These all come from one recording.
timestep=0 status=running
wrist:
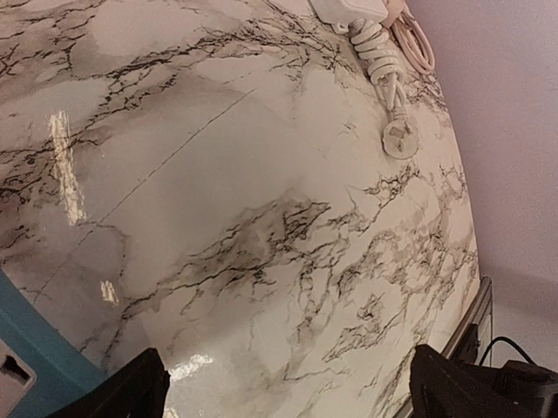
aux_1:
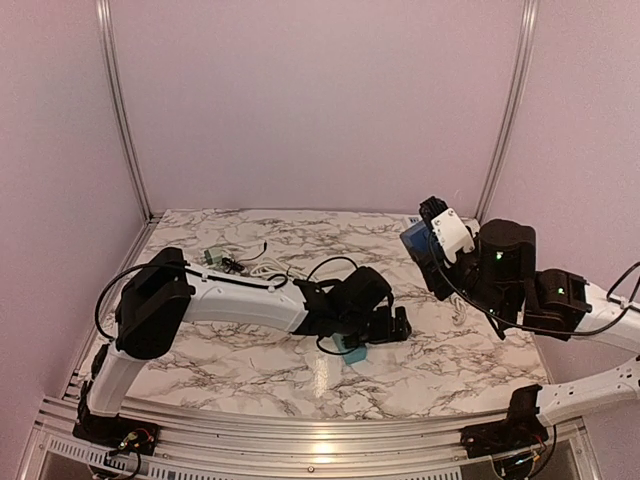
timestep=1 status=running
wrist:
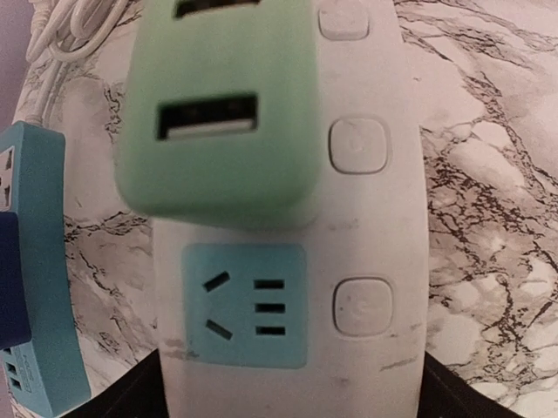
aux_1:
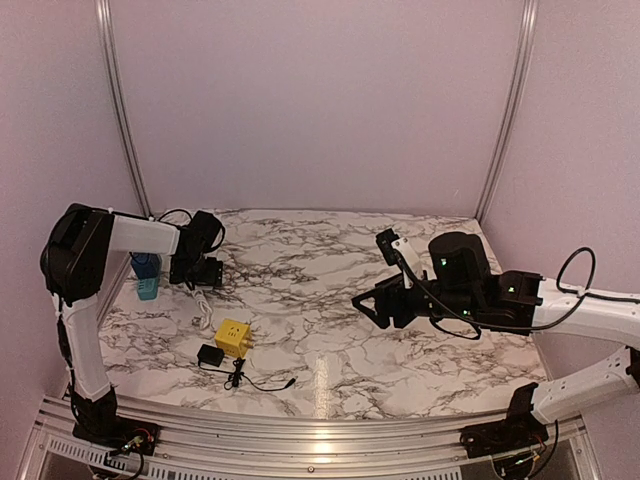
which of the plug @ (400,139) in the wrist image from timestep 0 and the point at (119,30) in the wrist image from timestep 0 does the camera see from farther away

The plug @ (400,139) in the wrist image from timestep 0

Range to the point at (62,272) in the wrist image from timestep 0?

9.5 cm

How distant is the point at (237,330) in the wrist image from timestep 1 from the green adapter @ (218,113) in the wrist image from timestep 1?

5.2 cm

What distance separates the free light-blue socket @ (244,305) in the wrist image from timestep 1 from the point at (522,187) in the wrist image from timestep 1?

11.1 cm

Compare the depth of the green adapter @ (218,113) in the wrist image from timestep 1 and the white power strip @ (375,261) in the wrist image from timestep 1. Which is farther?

The white power strip

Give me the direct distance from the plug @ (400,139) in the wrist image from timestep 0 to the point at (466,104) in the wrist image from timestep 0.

24.5 cm

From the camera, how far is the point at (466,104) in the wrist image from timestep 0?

35.8 cm

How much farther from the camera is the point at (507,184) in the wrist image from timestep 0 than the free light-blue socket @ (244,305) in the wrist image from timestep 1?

27.5 cm

